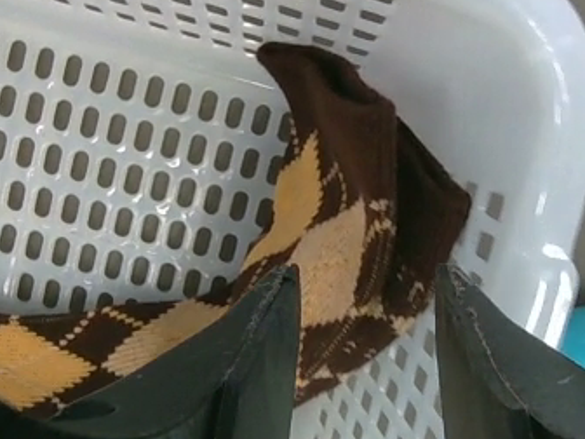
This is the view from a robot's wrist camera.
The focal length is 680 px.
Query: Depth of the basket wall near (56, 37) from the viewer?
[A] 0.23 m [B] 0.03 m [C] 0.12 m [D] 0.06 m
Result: [A] 0.23 m
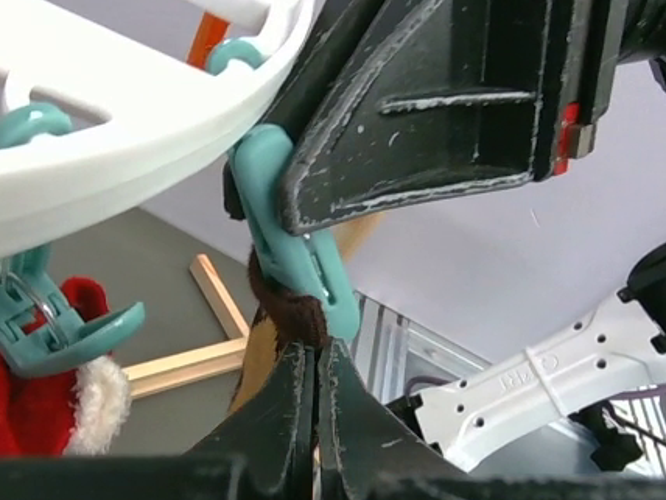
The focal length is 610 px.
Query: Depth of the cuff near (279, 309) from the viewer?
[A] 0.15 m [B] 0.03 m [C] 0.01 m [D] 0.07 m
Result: [A] 0.15 m
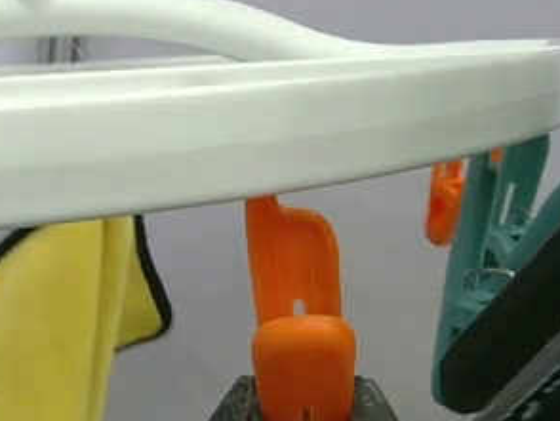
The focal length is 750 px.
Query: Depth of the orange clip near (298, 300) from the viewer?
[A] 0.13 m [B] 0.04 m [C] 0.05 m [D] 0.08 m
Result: [A] 0.13 m
